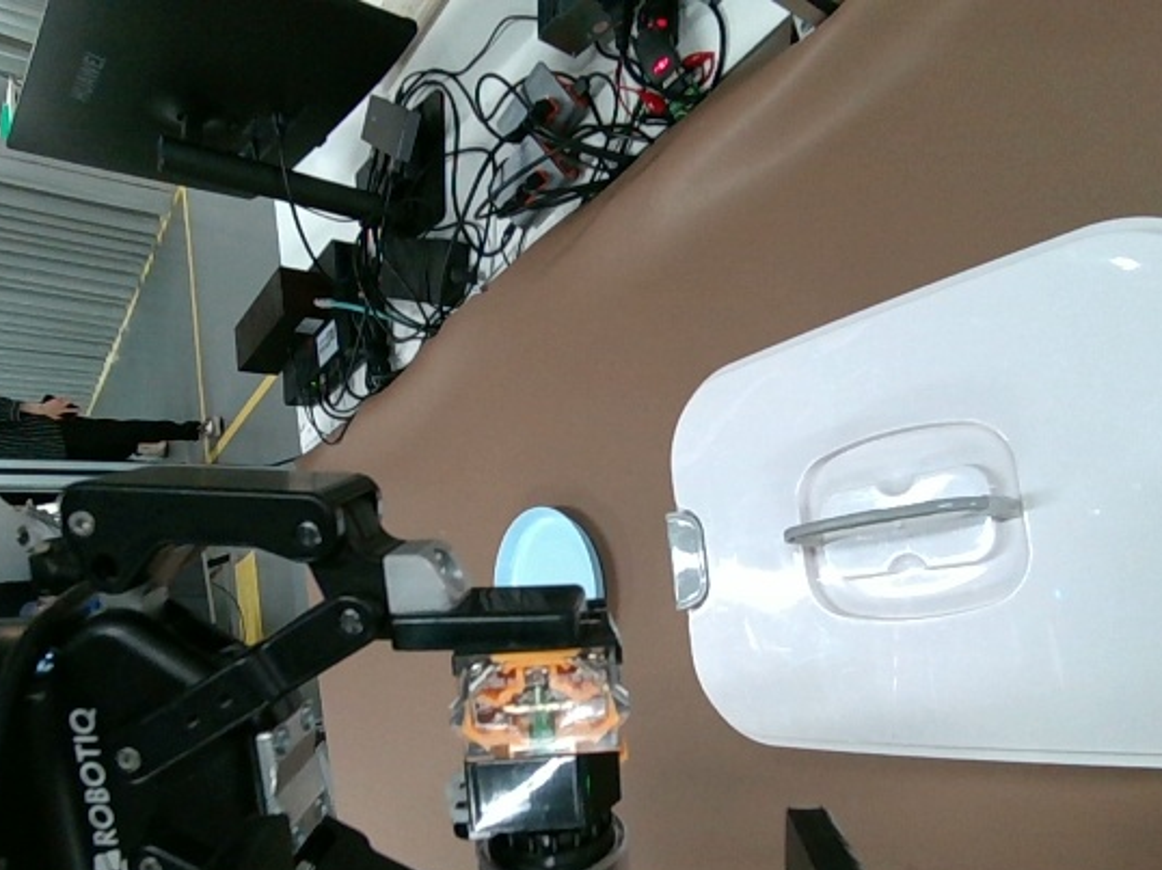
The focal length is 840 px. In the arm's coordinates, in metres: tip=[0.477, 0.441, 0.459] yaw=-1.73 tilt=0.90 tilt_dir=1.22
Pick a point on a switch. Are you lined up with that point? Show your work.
Switch: pixel (541, 756)
Spot straight below the gripper: (589, 812)
Gap right in the image ~ -0.006 m
Gap up in the image ~ 0.011 m
Image right, in the arm's axes = (cos(yaw), sin(yaw)) = (cos(-1.73), sin(-1.73)) = (-0.159, -0.987)
Image up, in the arm's axes = (-sin(yaw), cos(yaw)) = (0.987, -0.159)
Move = gap right * image right + gap up * image up = -0.006 * (-0.159, -0.987) + 0.011 * (0.987, -0.159) = (0.012, 0.004) m
Target = tip + move = (0.477, 0.441) + (0.012, 0.004) = (0.489, 0.445) m
Length of the move = sqrt(0.012**2 + 0.004**2) = 0.013 m
Lined up (within 0.02 m)? 0.013 < 0.02, so yes
